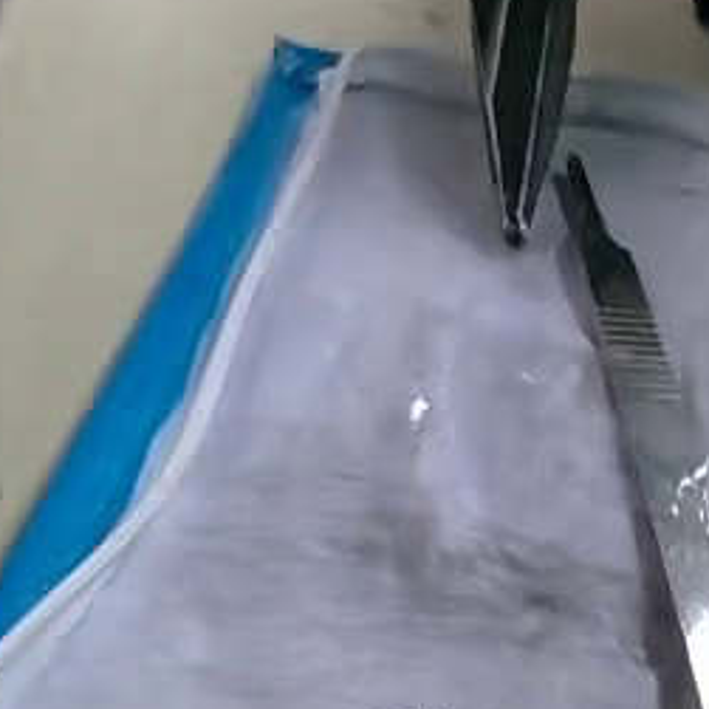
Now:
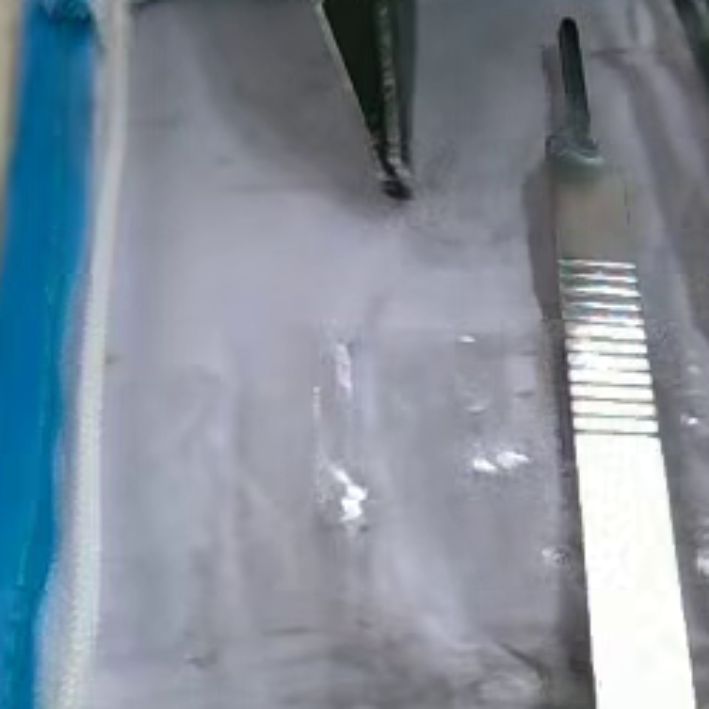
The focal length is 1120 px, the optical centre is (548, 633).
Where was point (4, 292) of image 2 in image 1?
[199, 234]
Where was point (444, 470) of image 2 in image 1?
[494, 412]
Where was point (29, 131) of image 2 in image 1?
[251, 143]
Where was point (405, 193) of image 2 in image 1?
[519, 242]
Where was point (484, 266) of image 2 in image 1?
[560, 296]
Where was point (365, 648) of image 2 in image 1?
[396, 516]
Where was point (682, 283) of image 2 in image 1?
[705, 339]
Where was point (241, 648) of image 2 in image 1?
[301, 492]
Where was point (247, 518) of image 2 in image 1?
[333, 411]
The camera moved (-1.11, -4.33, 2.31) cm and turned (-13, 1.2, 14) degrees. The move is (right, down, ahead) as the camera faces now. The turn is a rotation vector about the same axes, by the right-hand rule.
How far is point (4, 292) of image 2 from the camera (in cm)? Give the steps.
Match in image 1: (199, 234)
Lens distortion: small
Without the rotation = (199, 234) rotated by (13, -1.2, -14) degrees = (4, 31)
Disparity in y = 31 − 292 = -261 px
Pixels from centre = 31 − 633 = -602 px
Depth = (focal length × move down − pixels from centre × move ahead) / disparity = (1120 × (-4.33) − (-602) × 2.31) / (-261) = (-4849.6 − (-1390.62)) / (-261) = -3458.98 / (-261) = 13.3 cm
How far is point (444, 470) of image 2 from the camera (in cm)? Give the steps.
Match in image 1: (494, 412)
Lens distortion: small
Without the rotation = (494, 412) rotated by (13, -1.2, -14) degrees = (377, 157)
Disparity in y = 157 − 470 = -313 px
Pixels from centre = 157 − 633 = -476 px
Depth = (focal length × move down − pixels from centre × move ahead) / disparity = (1120 × (-4.33) − (-476) × 2.31) / (-313) = (-4849.6 − (-1099.56)) / (-313) = -3750.04 / (-313) = 12.0 cm
